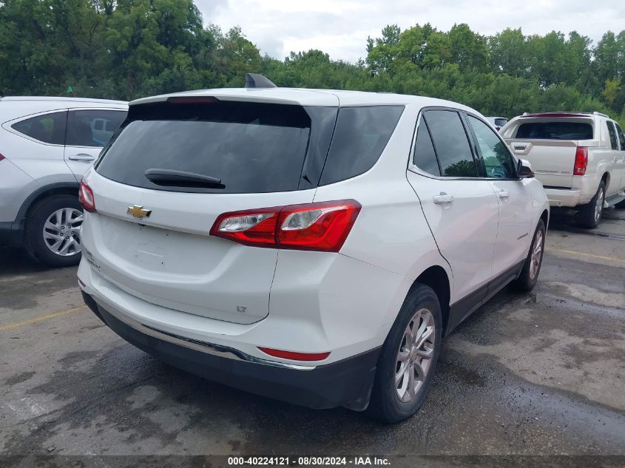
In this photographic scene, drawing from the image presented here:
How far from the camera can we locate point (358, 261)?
2447mm

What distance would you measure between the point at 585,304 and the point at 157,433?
4.18 m

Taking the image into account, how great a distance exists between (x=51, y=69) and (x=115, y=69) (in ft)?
14.9

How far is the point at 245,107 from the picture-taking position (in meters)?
2.73

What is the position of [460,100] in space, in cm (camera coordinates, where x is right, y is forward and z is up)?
(1087, 4006, 978)

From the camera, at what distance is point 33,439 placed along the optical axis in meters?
2.78

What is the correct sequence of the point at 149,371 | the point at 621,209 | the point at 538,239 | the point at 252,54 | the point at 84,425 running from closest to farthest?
the point at 84,425
the point at 149,371
the point at 538,239
the point at 621,209
the point at 252,54

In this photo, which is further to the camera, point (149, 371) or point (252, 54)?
point (252, 54)

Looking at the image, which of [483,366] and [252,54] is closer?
[483,366]

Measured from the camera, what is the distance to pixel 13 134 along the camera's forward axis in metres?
5.57

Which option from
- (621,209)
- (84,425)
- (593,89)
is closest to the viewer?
(84,425)

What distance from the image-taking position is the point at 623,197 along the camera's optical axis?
443 inches

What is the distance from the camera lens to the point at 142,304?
9.00 feet

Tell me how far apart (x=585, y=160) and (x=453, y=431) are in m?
6.77

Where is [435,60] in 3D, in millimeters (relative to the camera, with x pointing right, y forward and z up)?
(14165, 62906, 20053)

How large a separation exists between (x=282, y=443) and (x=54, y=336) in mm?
2260

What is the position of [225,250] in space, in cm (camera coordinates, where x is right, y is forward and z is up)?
(-39, 242, -7)

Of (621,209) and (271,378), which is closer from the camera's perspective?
(271,378)

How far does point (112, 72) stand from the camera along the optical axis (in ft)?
138

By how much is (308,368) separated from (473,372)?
1.77m

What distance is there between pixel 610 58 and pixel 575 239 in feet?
241

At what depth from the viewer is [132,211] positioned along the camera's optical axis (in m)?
2.70

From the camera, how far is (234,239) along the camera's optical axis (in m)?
2.37
